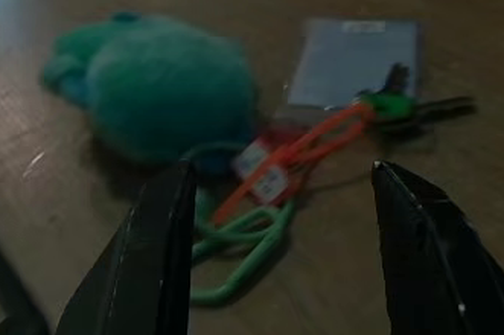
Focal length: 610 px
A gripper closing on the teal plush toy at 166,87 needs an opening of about 8.3cm.
